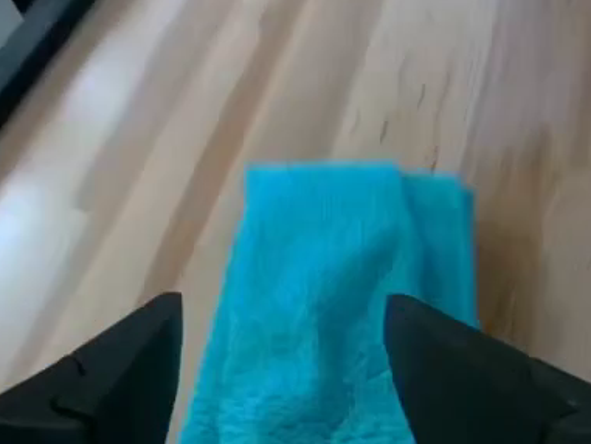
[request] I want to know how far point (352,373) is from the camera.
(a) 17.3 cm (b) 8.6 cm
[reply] a
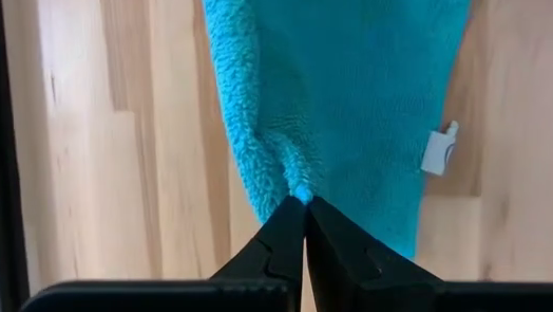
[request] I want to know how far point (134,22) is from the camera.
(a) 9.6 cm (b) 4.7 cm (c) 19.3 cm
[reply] c
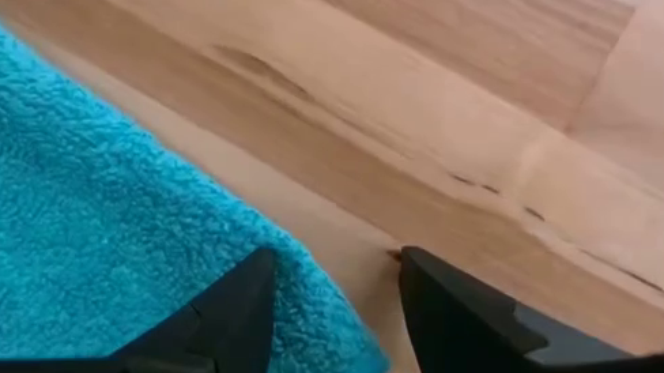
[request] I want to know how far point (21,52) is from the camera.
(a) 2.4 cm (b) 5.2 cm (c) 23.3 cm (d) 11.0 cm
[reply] d
